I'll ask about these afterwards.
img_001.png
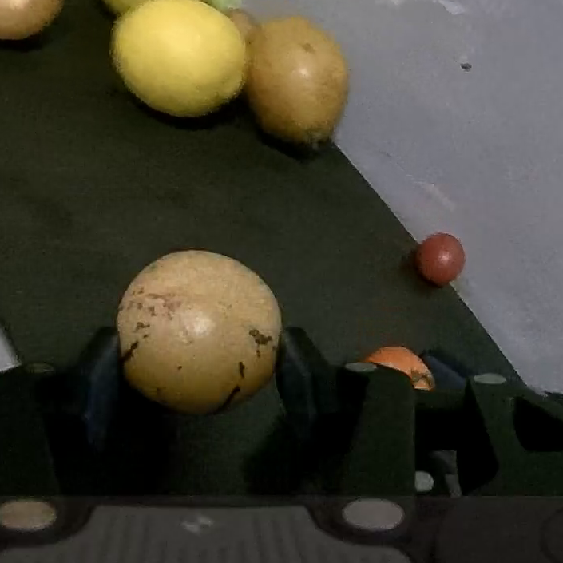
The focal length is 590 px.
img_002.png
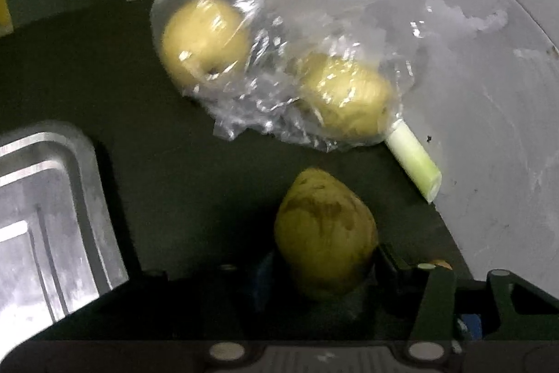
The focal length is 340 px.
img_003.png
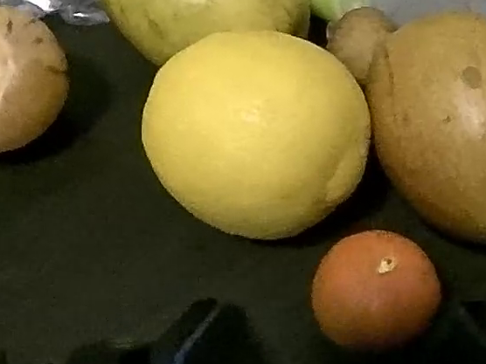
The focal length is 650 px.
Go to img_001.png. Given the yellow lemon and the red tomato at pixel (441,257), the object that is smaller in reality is the red tomato.
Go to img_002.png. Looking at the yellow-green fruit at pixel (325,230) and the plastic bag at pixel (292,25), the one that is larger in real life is the plastic bag.
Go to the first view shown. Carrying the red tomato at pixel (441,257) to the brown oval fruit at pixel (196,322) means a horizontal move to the left in the frame.
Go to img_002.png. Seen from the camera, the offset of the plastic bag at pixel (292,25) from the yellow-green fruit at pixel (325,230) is 1.8 centimeters to the left, 10.3 centimeters up and 2.8 centimeters forward.
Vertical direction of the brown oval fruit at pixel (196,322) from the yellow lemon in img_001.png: down
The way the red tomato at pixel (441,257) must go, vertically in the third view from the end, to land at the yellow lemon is up.
